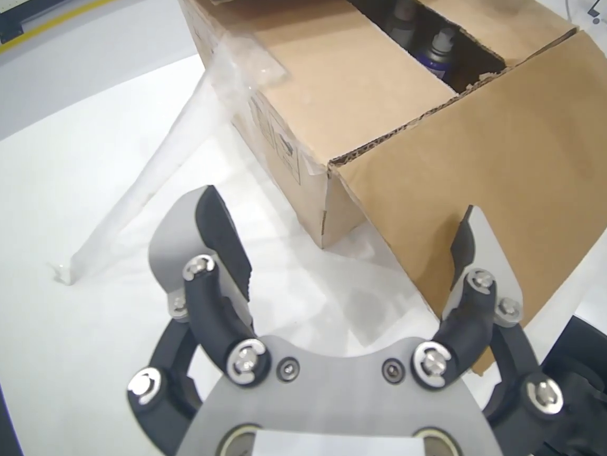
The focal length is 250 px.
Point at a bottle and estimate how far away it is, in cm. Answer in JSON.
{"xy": [399, 26], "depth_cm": 30.2}
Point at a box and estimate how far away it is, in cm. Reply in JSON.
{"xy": [535, 132], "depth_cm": 17.0}
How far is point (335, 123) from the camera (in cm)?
14.5
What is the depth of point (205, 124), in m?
0.163
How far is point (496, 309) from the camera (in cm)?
7.8
